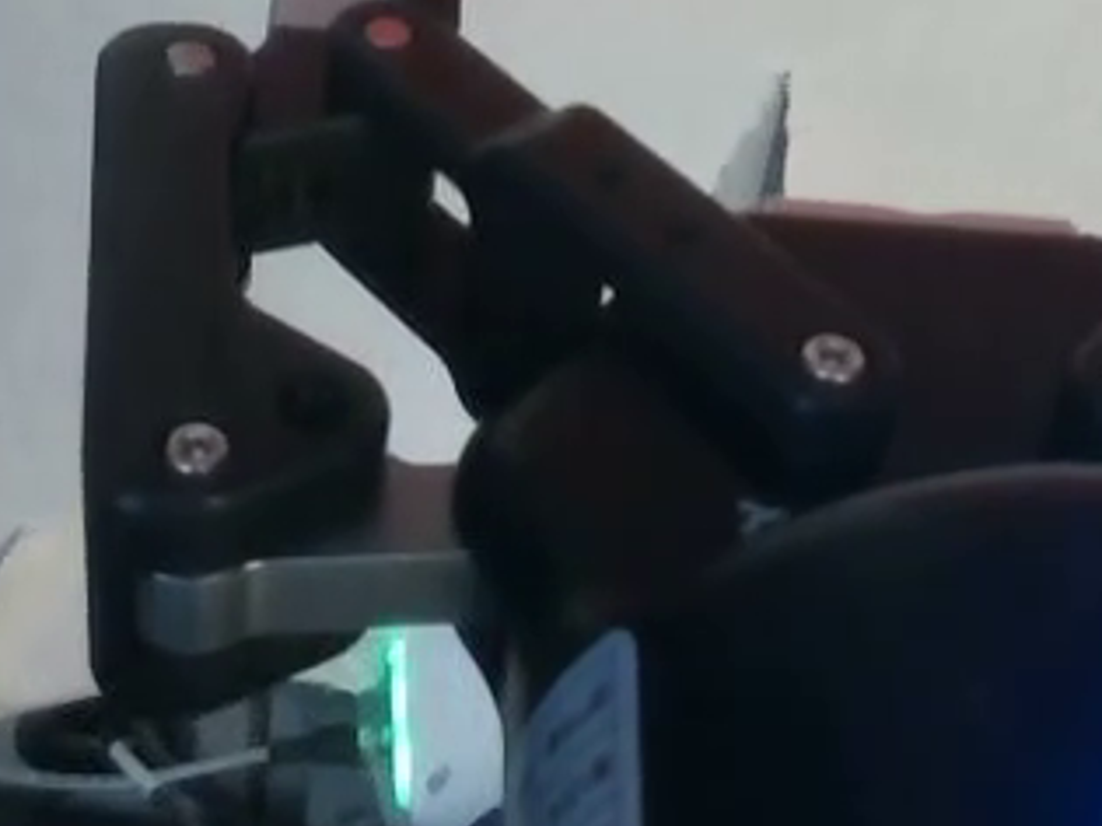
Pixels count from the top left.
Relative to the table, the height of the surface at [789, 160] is 0.000 meters.
